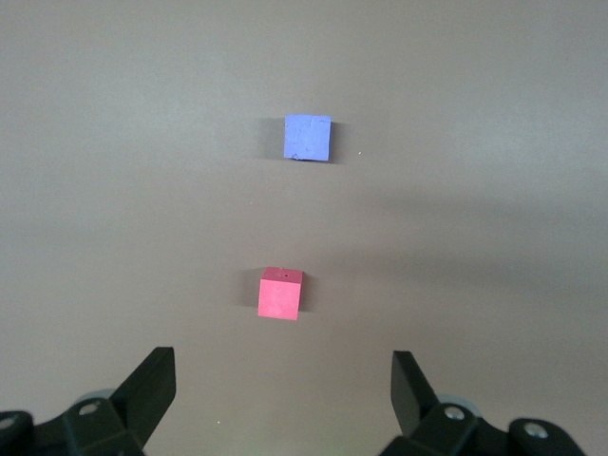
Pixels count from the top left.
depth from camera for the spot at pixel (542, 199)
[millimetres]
566 mm.
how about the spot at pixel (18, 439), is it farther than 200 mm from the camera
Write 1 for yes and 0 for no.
0
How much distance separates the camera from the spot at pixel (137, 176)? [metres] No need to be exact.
0.57 m.
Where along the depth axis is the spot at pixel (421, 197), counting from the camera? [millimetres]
570 mm.
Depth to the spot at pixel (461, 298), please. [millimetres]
603 mm.
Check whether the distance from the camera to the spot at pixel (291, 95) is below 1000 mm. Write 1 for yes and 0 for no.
1
